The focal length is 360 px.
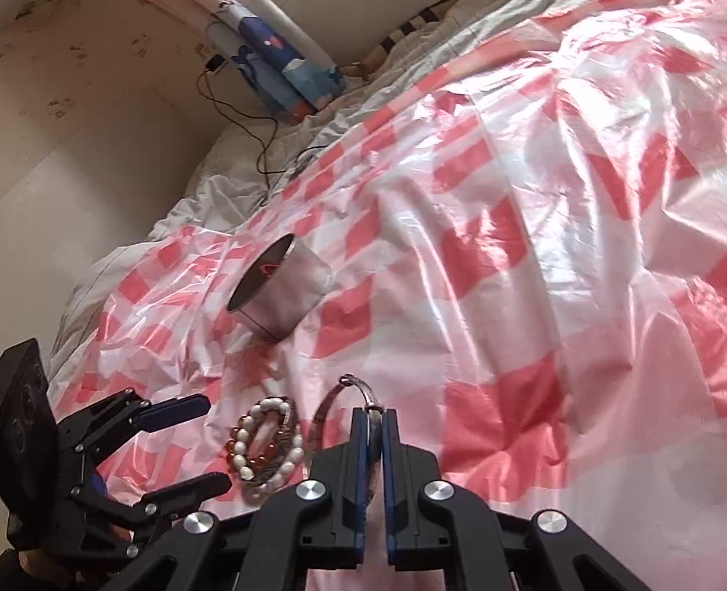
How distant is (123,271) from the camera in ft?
1.918

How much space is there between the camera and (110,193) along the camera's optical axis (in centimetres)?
89.7

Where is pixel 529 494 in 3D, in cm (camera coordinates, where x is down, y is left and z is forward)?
(6.3, -5.3, 9.3)

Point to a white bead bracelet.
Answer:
[256, 450]

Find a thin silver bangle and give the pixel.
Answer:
[334,402]

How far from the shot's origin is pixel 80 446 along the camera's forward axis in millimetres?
167

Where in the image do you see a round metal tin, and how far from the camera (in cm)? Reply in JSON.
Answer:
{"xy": [279, 295], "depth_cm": 29.9}

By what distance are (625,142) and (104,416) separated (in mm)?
387

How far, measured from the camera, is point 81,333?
0.530 meters

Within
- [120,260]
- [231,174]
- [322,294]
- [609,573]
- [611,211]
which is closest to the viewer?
[609,573]

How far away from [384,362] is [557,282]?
0.099m

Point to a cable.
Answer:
(262, 135)

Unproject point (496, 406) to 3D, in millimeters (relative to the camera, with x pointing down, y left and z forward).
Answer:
(43, -52, 129)

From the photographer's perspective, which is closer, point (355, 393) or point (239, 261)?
point (355, 393)

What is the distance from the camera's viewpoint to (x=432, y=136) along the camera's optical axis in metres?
0.377

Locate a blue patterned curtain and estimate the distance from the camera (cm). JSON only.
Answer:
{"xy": [279, 76], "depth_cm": 85.7}

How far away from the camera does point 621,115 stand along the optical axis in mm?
168

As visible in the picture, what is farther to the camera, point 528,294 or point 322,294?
point 322,294

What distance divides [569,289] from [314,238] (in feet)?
1.068

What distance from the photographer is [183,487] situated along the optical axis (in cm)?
15.6

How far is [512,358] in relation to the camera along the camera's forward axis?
0.137 meters

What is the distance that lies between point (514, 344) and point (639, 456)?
0.074m
